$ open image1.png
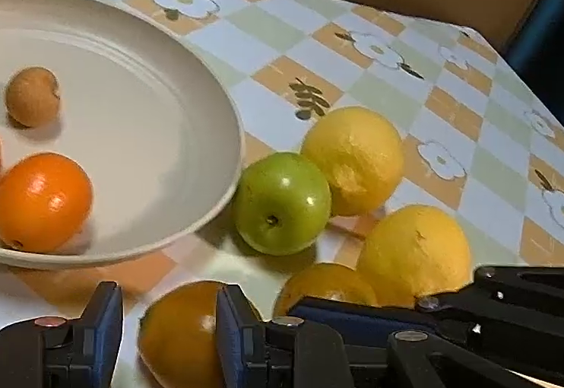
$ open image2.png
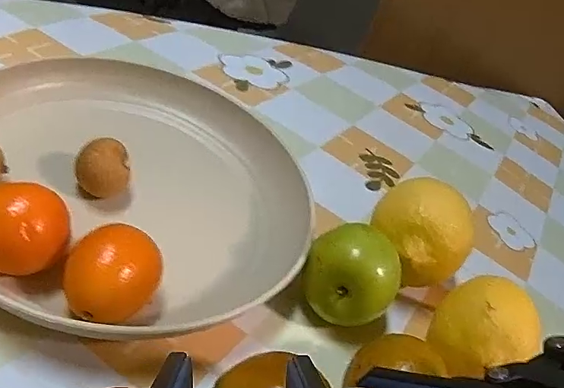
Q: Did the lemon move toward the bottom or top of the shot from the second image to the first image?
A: top
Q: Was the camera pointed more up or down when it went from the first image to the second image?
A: up
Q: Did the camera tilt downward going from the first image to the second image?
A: no
